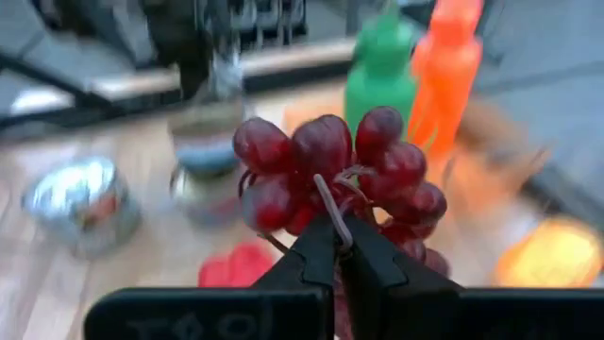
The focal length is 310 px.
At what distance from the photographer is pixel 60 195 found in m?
0.295

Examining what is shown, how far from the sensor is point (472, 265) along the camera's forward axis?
294mm

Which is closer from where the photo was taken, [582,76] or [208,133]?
[208,133]

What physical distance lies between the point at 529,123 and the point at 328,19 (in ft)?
7.146

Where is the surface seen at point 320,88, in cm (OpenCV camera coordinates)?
(2.9, -15.7, 56.7)

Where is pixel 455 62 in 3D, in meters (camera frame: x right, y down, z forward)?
(0.164, -0.119, 0.328)

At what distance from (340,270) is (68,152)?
1.760 feet

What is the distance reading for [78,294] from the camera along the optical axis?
0.970 feet

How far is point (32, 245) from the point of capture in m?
0.343

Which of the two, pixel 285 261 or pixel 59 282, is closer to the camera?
pixel 285 261

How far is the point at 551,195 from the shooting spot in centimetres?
33.1

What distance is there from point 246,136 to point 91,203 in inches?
10.15

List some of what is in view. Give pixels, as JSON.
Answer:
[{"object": "grapes", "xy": [332, 179]}]

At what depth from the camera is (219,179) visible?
334mm

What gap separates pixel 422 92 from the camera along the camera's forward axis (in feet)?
1.166

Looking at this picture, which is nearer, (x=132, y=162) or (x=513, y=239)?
(x=513, y=239)

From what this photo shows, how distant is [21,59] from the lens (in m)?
0.429

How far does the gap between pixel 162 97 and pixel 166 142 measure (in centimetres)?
10.7
